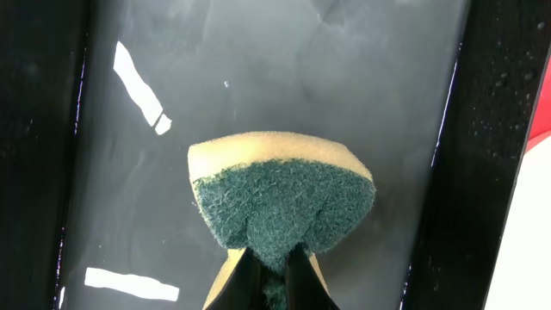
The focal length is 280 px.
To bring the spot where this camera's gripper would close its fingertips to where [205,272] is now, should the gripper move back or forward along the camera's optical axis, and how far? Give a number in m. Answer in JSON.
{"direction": "forward", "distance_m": 0.042}

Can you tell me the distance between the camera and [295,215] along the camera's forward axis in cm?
8.0

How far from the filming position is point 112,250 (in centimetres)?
13.2

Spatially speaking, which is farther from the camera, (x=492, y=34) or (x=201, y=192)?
(x=492, y=34)

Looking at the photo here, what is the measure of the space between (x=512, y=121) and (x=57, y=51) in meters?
0.18

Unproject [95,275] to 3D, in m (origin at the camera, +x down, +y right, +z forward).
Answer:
(0.057, -0.086, 0.133)

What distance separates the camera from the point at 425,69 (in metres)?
0.14

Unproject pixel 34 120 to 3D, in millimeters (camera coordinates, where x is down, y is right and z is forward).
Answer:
(-13, -90, 103)

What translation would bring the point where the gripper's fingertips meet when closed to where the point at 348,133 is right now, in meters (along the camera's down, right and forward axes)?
(-0.044, 0.036, 0.041)

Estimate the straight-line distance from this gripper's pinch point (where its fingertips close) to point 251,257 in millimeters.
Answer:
18

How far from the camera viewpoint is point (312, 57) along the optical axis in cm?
13.2

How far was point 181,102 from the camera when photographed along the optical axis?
129 mm

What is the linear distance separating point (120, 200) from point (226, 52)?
8.5cm

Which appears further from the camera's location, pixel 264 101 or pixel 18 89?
pixel 264 101

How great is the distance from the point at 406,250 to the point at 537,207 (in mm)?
74

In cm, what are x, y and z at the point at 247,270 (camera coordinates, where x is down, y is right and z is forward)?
(2.9, -0.7, 7.1)

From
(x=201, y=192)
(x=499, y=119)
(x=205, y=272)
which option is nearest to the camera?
(x=201, y=192)

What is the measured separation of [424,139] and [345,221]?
8.0 cm

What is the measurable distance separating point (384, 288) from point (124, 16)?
0.18m

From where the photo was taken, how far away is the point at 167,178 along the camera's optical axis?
131mm

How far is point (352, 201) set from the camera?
8.4 cm

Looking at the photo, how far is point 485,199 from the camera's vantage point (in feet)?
0.37

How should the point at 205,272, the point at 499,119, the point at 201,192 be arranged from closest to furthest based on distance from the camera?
the point at 201,192
the point at 499,119
the point at 205,272

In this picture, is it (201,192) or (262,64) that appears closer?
(201,192)

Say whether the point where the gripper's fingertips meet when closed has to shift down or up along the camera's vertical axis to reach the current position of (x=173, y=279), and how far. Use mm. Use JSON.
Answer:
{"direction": "down", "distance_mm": 27}

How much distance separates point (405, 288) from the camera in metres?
0.15

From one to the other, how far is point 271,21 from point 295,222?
9.5cm
